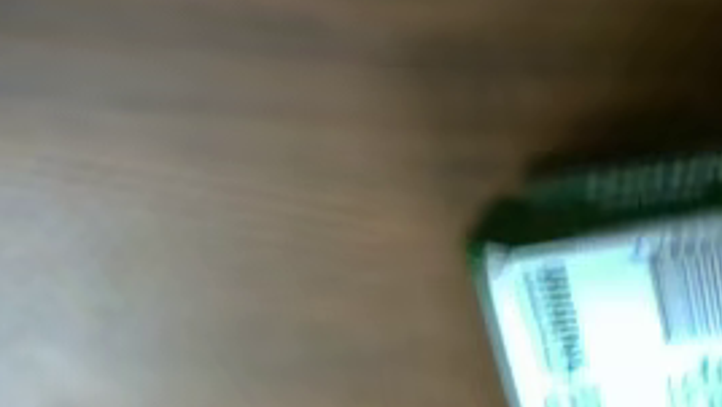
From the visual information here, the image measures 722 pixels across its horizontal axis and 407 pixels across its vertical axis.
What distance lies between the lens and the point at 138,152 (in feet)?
0.598

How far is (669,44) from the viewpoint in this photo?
0.142m

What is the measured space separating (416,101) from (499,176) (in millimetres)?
20

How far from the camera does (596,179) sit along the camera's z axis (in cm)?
14.5

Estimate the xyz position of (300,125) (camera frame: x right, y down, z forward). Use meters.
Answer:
(-0.010, -0.014, 0.169)

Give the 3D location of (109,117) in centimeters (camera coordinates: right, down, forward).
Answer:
(-4.6, -1.6, 18.2)

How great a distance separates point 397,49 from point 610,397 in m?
0.070

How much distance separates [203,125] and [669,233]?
9.3cm

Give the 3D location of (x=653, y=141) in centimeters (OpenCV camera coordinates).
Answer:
(5.1, -1.1, 14.8)

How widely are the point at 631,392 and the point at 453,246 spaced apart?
0.164ft

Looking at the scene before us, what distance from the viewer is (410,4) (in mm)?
154

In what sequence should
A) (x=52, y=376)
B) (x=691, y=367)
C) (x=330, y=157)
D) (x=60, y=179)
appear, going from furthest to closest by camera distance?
(x=52, y=376) → (x=60, y=179) → (x=330, y=157) → (x=691, y=367)

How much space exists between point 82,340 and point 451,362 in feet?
0.269

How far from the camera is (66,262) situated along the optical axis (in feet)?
0.650

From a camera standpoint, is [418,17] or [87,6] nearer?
[418,17]

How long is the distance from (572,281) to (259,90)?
0.237 ft

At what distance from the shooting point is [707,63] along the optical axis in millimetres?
140

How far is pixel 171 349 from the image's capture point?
0.198 metres

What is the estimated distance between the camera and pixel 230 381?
0.197m

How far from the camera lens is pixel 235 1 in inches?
6.50

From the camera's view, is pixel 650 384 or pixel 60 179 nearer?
pixel 650 384

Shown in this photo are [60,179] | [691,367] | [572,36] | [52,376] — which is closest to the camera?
[691,367]

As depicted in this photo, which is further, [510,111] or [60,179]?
[60,179]
